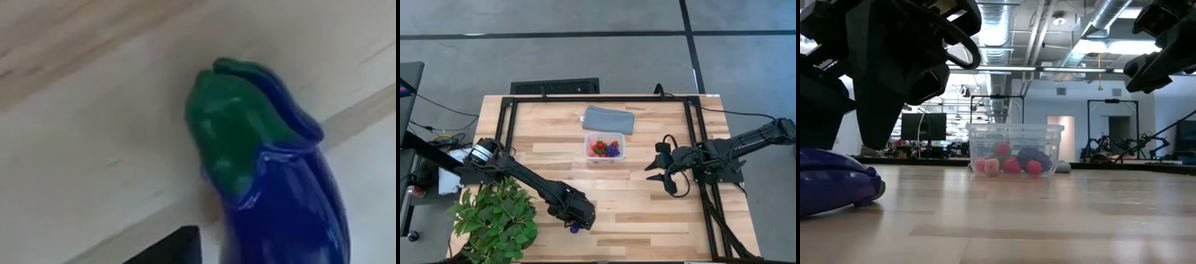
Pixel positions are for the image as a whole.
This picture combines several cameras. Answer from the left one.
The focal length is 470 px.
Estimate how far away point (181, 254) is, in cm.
8.8
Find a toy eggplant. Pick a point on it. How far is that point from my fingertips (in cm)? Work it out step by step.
Where the fingertips would meet: at (309, 245), depth ≈ 11.0 cm
Toy eggplant: at (276, 224), depth ≈ 10.6 cm
Ahead = object depth - fingertip depth = 10.6 - 11.0 = -0.4 cm
Right of the fingertips ≈ -0.8 cm
Down from the fingertips ≈ -0.5 cm
Total distance = √(ahead² + right² + down²) = √((-0.4)² + (-0.8)² + (-0.5)²) = 1.0 cm
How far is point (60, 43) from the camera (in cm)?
9.6
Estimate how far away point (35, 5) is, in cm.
9.1
